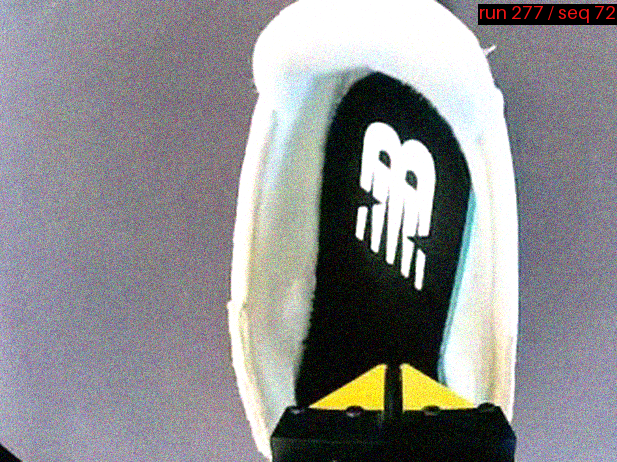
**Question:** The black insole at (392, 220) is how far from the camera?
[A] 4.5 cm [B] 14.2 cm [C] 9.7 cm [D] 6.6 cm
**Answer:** [B] 14.2 cm

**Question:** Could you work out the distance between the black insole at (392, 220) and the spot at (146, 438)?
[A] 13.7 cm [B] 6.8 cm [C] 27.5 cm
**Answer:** [C] 27.5 cm

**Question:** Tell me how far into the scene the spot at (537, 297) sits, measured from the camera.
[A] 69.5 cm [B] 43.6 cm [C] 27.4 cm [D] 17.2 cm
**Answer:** [D] 17.2 cm

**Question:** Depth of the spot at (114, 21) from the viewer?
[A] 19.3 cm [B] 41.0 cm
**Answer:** [A] 19.3 cm

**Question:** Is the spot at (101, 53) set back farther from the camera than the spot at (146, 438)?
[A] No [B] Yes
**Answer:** [A] No

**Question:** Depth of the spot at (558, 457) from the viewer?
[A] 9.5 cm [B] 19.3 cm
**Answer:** [B] 19.3 cm

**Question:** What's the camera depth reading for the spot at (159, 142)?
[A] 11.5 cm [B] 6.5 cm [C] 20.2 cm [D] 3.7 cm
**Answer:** [C] 20.2 cm

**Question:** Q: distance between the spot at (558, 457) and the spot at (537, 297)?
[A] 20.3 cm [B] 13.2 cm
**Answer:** [B] 13.2 cm

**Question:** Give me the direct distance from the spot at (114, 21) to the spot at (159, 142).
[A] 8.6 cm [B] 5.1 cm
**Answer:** [A] 8.6 cm

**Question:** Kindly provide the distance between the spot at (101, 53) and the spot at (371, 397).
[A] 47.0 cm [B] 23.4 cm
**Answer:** [B] 23.4 cm

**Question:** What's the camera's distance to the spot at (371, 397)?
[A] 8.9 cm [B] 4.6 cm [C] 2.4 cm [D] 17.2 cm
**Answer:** [A] 8.9 cm

